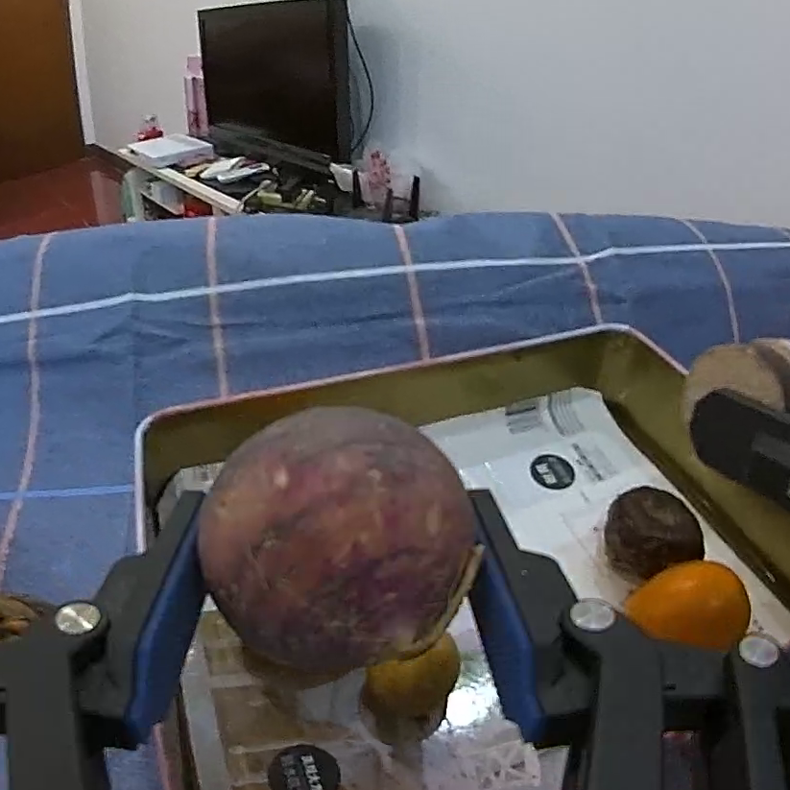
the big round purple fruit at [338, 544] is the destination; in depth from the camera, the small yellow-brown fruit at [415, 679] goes closer
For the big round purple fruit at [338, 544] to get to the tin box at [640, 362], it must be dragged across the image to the right.
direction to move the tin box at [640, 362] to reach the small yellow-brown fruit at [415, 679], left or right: left
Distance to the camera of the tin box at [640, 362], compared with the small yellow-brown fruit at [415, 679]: farther.
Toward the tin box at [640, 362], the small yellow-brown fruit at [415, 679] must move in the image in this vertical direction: up.
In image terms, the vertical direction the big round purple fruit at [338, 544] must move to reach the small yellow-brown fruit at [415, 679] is down.
